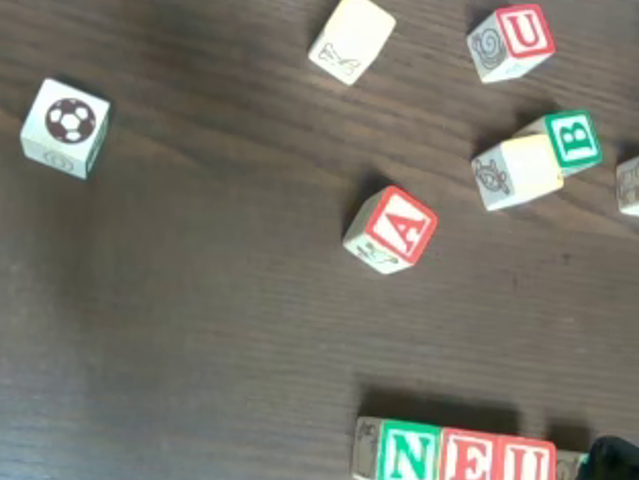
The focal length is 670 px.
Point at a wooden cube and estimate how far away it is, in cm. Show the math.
Location: (343, 50)
Edges: (330, 71), (374, 5)
Size in pixels = √((374 - 330)² + (71 - 5)²) = 79 px
True size ≈ 4.0 cm
Depth = focal length × true size / size in pixels = 670 × 4.0 / 79 = 33.9 cm
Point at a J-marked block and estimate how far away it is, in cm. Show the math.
Location: (513, 39)
Edges: (497, 10), (524, 74)
Size in pixels = √((524 - 497)² + (74 - 10)²) = 69 px
True size ≈ 3.8 cm
Depth = focal length × true size / size in pixels = 670 × 3.8 / 69 = 36.9 cm
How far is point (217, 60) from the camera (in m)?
0.345
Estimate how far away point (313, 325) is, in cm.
32.8
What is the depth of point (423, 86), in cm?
37.2
